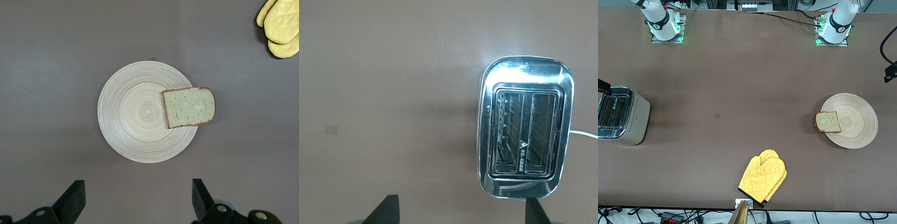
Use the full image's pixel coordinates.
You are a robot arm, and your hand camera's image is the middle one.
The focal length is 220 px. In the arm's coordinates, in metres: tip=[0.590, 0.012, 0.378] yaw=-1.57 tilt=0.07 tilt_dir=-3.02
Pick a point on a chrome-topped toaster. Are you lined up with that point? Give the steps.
Chrome-topped toaster: at (524, 133)
Going straight down, the gripper lands at: (471, 119)
Error right in the picture ≈ 0.094 m
Error up in the picture ≈ 0.002 m
Picture right, in the arm's axes = (cos(yaw), sin(yaw)) = (cos(-1.57), sin(-1.57)) = (0.001, -1.000)
Picture up, in the arm's axes = (-sin(yaw), cos(yaw)) = (1.000, 0.001)
Move = error right × picture right + error up × picture up = 0.094 × (0.001, -1.000) + 0.002 × (1.000, 0.001) = (0.002, -0.094) m
Goal = tip + move = (0.590, 0.012) + (0.002, -0.094) = (0.592, -0.082) m
Distance to move = √(0.002² + (-0.094)²) = 0.094 m
Lined up (within 0.02 m)? 0.094 ≥ 0.02, so no
